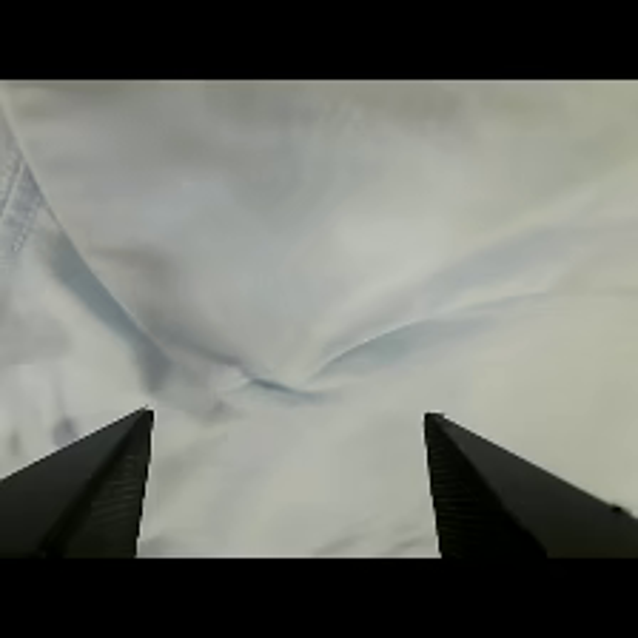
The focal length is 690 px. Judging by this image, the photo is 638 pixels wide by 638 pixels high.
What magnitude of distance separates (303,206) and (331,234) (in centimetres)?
1.4

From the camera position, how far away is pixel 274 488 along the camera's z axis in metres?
0.26

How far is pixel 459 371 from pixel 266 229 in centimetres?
10.5

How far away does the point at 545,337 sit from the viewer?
0.27 m

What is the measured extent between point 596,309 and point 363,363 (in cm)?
10.0

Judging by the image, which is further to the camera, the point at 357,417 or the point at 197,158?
the point at 357,417

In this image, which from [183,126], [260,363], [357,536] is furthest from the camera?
[357,536]

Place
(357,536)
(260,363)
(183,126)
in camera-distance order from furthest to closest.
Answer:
(357,536) > (260,363) > (183,126)

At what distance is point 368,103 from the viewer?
0.18 m

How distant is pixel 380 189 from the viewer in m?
0.20

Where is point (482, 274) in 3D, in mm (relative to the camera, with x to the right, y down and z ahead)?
(63, -19, 234)

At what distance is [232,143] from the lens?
17.6 cm

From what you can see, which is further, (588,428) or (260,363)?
(588,428)

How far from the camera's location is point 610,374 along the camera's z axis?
296 mm

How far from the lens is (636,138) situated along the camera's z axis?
22.2 centimetres

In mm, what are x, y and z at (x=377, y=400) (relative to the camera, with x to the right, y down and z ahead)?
(29, 26, 252)

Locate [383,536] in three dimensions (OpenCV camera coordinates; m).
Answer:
(0.038, 0.093, 0.306)

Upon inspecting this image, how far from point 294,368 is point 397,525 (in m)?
0.12

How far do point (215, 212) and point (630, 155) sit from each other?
14.1cm

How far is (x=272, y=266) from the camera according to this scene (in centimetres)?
20.2

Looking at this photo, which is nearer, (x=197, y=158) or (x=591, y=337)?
(x=197, y=158)

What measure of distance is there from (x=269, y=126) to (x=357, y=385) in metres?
0.10

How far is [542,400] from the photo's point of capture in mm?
288
